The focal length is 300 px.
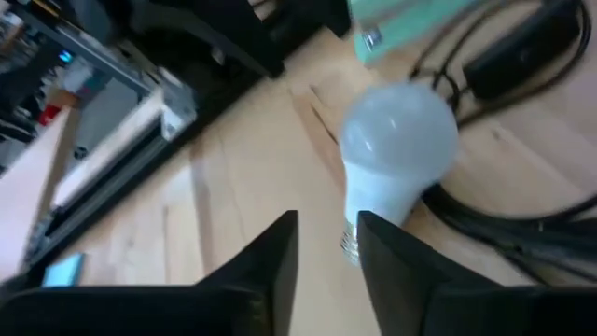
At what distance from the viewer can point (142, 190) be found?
1.188 feet

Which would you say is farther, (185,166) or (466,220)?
(185,166)

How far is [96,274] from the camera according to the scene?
33.9 cm

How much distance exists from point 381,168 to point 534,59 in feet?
0.364

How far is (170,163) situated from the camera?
353 mm

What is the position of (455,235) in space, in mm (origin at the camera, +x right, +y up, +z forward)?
(82, -34, 159)

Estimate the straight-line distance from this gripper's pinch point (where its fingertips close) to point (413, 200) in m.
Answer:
0.062

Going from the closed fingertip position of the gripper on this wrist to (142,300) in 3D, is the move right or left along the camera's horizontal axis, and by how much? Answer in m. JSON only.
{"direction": "left", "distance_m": 0.028}

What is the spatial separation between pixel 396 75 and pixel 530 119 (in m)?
0.093

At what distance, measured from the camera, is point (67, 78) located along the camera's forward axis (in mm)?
2101

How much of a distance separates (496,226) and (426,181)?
0.130 ft

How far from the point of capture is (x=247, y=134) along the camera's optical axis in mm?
294

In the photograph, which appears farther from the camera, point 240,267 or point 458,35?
point 458,35

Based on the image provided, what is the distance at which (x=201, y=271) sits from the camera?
25.0 centimetres

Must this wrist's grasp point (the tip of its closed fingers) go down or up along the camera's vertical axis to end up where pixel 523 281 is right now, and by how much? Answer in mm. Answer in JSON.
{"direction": "down", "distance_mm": 31}

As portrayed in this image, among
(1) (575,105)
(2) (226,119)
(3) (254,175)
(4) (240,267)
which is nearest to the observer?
(4) (240,267)

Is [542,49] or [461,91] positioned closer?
[542,49]

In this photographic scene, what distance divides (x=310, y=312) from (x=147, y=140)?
305mm

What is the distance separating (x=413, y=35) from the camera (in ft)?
0.763

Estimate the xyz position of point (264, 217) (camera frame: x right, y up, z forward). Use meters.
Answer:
(-0.029, -0.037, 0.237)

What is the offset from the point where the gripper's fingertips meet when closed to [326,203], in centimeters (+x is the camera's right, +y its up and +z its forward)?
(0.7, -0.4, 10.3)

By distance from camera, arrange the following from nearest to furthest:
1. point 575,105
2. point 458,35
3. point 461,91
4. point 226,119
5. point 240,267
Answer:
point 240,267
point 575,105
point 461,91
point 458,35
point 226,119

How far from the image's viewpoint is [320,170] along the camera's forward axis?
0.227 m

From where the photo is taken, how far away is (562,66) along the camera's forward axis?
0.165 m

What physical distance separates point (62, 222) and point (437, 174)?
19.26 inches

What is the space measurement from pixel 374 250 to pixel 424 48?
0.627 feet

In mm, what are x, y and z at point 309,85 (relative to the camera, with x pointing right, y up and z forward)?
(7, 78, 275)
